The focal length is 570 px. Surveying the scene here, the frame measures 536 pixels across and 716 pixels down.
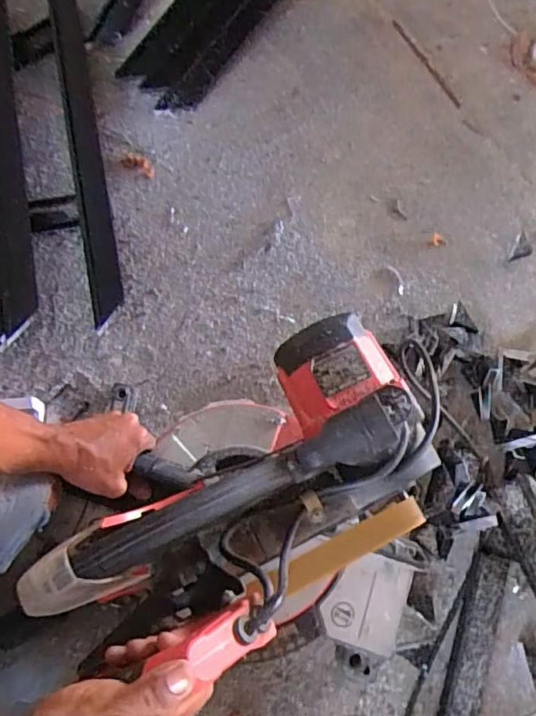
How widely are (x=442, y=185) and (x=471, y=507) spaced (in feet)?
1.656

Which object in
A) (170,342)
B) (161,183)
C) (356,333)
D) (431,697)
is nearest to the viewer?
(356,333)

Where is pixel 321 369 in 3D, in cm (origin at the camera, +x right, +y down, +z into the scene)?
(5.1, 1.1, 53.2)

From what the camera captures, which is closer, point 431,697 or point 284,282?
point 431,697

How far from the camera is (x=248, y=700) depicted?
66.7 cm

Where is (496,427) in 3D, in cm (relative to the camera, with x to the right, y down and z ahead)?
(32.3, 9.8, 78.9)

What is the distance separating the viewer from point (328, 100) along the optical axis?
96.3cm

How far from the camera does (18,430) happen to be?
49.2cm

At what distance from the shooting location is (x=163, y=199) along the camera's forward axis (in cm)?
88.5

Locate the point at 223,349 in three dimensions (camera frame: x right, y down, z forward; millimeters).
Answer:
(-64, -11, 814)

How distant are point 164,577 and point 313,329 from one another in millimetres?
265

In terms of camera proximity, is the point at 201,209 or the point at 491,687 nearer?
the point at 491,687

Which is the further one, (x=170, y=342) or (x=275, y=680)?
(x=170, y=342)

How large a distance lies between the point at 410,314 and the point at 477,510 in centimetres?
29.6

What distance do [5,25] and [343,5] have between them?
56.9 cm

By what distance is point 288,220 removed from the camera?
88.5 cm

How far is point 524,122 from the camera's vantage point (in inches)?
37.64

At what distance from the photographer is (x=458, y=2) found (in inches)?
40.92

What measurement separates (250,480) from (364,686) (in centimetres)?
41.6

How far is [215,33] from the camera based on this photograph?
0.977 m

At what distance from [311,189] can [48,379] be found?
1.605 ft

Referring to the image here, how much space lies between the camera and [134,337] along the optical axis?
0.812 meters

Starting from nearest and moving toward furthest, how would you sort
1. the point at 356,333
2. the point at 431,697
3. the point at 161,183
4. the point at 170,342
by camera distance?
the point at 356,333, the point at 431,697, the point at 170,342, the point at 161,183
